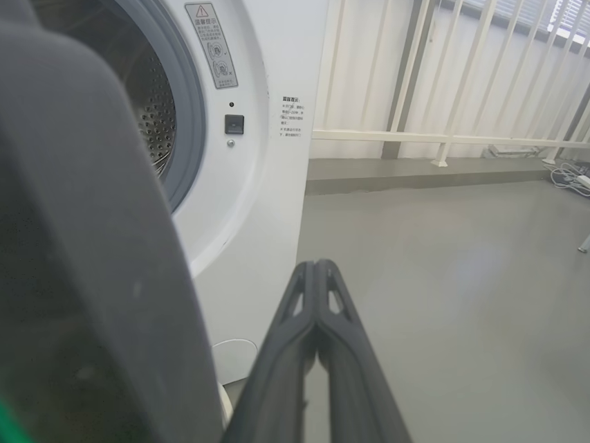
<question>Could you figure out which of point (238, 10) and point (570, 349) is farther away? Answer in JSON.</question>
<answer>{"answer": "point (570, 349)"}</answer>
<question>Calculate the distance from point (554, 241) to point (75, 25). Report lengths in cm. Answer in JSON.</question>
<answer>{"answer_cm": 153}</answer>
<question>Determine whether point (75, 25) is positioned farther from the camera than point (421, 203). Answer in JSON.</question>
<answer>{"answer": false}</answer>
<question>How far off is point (371, 148) from point (570, 45), in cm? Answer in JSON.</question>
<answer>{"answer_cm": 119}</answer>
<question>What depth would a depth sensor at the camera report for point (554, 241), in cm? Answer in JSON.</question>
<answer>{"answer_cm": 123}</answer>
<question>How far back from the lens is point (570, 45), in cm? Answer in JSON.</question>
<answer>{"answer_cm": 160}</answer>
